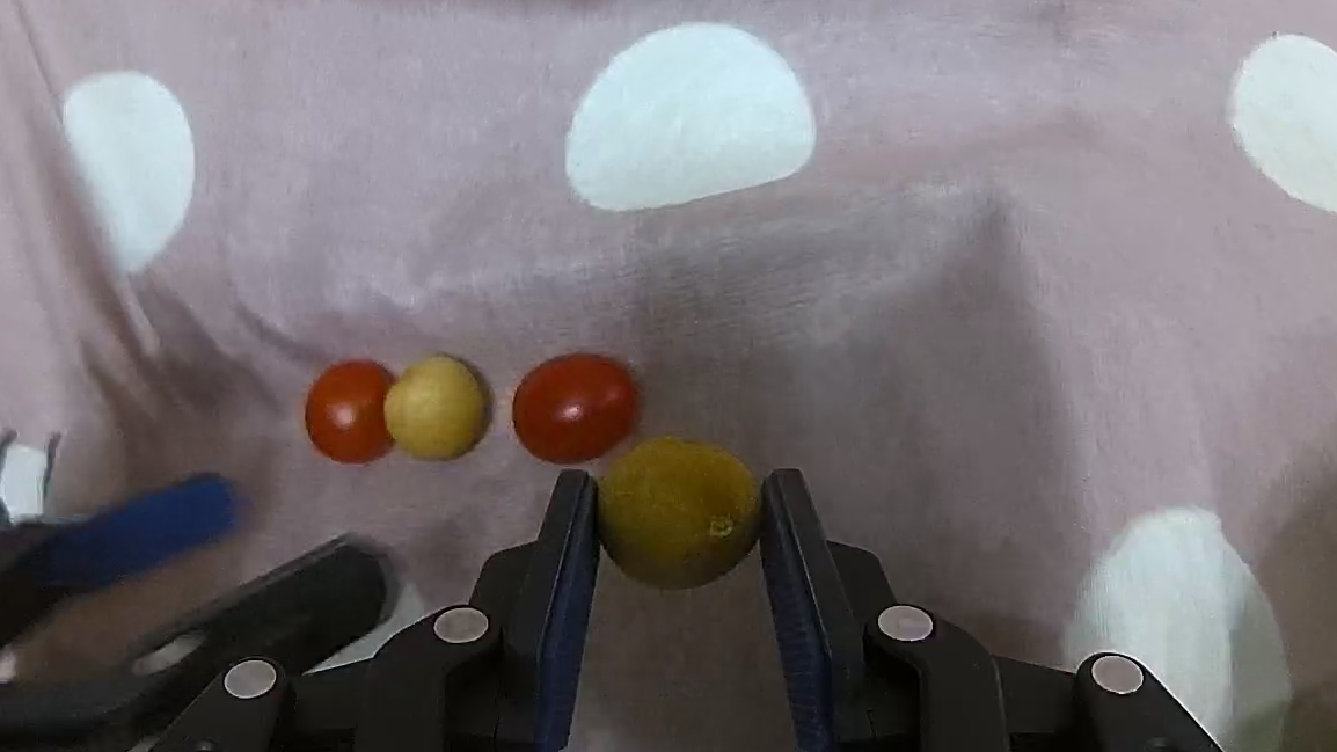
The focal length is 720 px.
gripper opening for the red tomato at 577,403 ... 3.0 centimeters.
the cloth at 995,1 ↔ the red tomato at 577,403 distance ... 16.0 centimeters.
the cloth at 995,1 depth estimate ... 17.9 centimeters.
